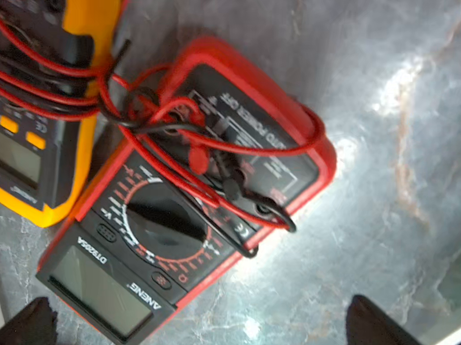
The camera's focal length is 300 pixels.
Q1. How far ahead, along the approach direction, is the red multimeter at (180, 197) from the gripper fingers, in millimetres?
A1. 63

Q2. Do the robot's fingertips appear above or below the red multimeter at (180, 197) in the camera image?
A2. below

